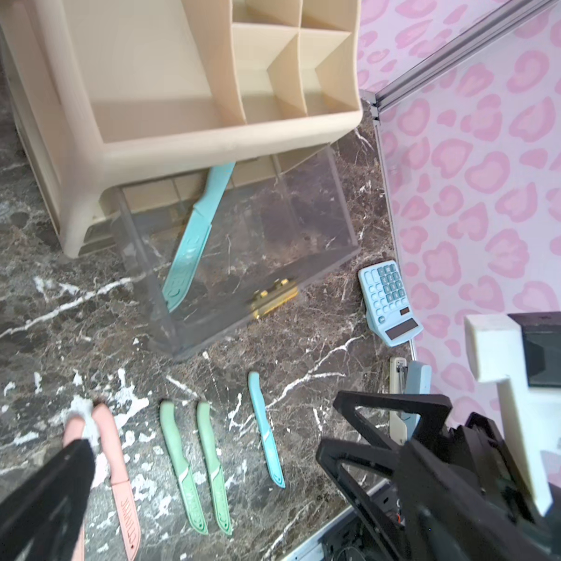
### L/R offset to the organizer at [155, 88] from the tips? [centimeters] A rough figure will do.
left: 5

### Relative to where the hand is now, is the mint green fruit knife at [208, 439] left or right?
left

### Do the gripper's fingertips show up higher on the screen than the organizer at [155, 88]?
no

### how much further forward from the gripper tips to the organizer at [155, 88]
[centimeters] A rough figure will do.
14

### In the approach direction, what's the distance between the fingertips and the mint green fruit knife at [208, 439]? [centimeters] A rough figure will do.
22

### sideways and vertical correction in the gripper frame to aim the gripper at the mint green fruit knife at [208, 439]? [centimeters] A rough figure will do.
left: 5, down: 27

